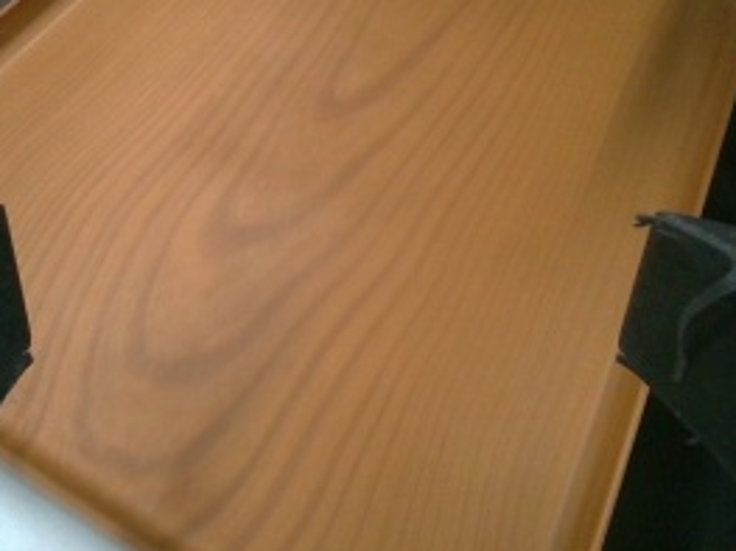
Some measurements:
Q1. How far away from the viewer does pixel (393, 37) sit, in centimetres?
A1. ~26.5 cm.

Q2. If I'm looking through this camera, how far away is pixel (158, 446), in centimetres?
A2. ~17.3 cm.

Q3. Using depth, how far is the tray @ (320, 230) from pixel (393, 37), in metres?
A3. ~0.102 m.

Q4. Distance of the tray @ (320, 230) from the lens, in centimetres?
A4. ~21.7 cm.

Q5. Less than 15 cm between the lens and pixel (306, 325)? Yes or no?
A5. No.

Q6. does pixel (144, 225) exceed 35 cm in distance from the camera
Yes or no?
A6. No.

